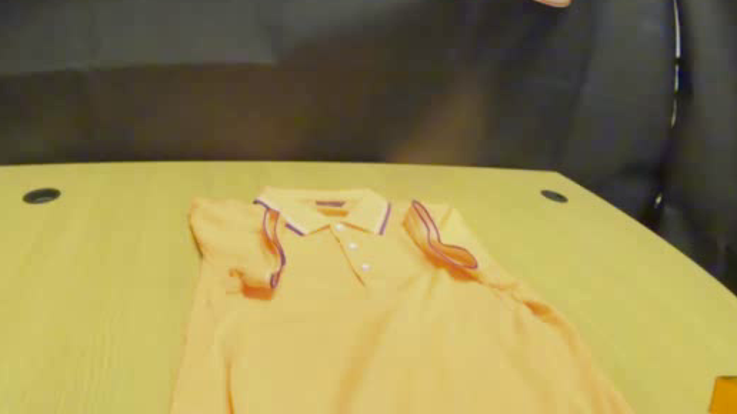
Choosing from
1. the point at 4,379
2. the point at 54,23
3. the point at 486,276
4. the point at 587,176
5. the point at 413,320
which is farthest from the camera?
the point at 587,176

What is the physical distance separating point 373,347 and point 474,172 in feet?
2.034

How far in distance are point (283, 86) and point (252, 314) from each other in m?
0.511

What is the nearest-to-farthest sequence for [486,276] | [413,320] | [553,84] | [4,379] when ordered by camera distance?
1. [4,379]
2. [413,320]
3. [486,276]
4. [553,84]

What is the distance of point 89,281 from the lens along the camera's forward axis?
14.43 inches

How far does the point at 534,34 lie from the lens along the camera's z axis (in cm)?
85.3

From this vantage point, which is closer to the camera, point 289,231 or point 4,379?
point 4,379

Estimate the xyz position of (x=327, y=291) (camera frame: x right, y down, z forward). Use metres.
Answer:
(-0.037, 0.092, 0.431)

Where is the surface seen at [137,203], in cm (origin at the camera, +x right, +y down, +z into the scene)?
(-30.5, -0.8, 55.2)

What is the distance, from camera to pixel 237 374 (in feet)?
0.992

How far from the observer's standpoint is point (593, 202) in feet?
2.866

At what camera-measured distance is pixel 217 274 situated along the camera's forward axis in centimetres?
41.7

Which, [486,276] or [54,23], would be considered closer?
[486,276]

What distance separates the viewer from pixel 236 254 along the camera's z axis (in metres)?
0.450

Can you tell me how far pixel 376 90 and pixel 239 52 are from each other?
252 mm

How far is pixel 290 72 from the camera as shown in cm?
74.6

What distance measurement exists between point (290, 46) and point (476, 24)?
14.43 inches

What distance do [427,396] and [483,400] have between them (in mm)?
49

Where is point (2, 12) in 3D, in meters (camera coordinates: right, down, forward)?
(-0.585, -0.412, 0.533)

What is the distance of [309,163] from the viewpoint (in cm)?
81.6

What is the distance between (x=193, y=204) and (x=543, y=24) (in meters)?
0.807

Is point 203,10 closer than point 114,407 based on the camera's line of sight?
No

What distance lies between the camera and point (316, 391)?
30.5 centimetres
